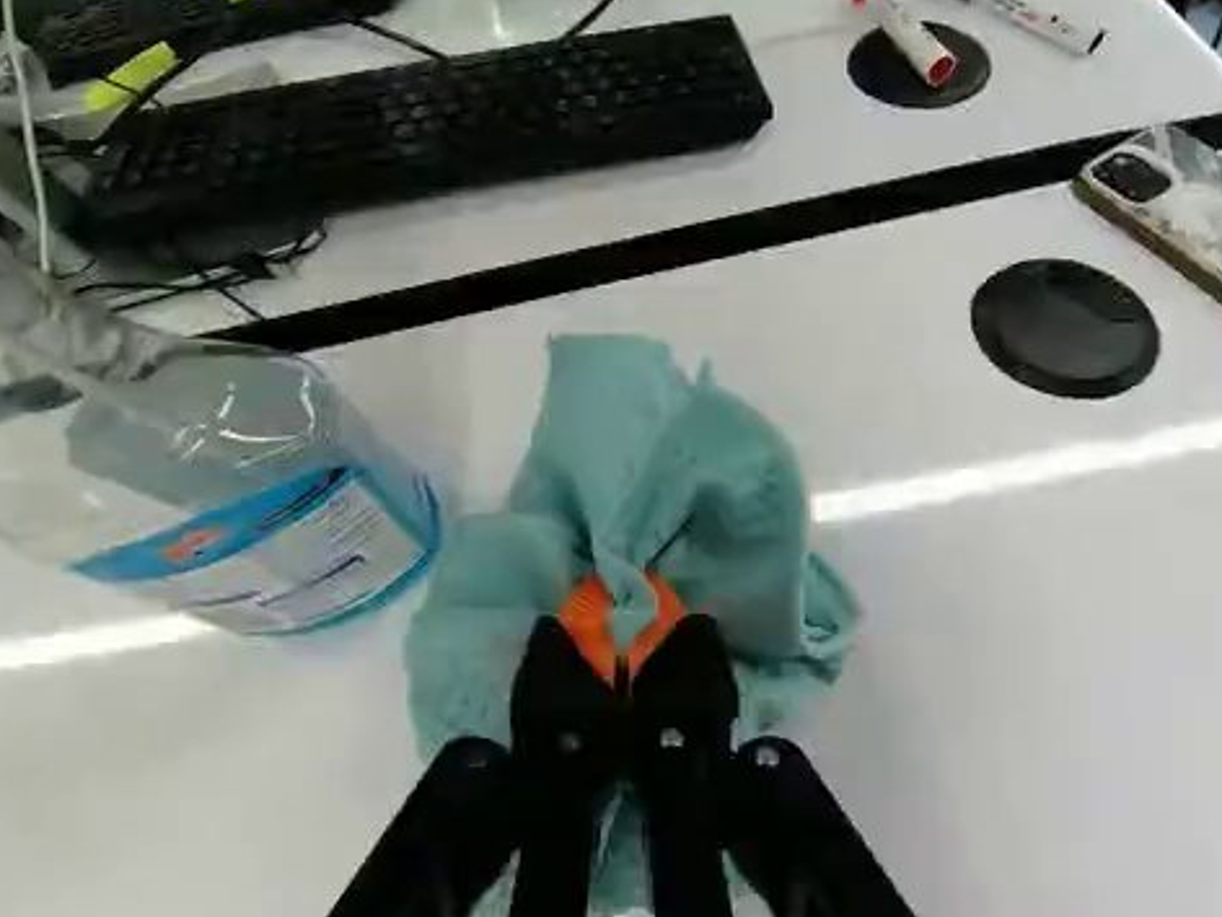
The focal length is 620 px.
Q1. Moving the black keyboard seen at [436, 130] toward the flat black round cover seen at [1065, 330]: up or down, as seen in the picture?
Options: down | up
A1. down

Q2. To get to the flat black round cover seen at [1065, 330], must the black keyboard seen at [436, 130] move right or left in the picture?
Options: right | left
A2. right

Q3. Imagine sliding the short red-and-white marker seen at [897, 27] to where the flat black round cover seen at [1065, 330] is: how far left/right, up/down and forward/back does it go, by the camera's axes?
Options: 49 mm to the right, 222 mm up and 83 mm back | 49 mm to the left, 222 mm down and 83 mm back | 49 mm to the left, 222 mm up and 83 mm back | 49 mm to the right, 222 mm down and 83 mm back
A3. 49 mm to the right, 222 mm down and 83 mm back

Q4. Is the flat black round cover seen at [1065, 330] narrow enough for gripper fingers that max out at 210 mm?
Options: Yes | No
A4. Yes

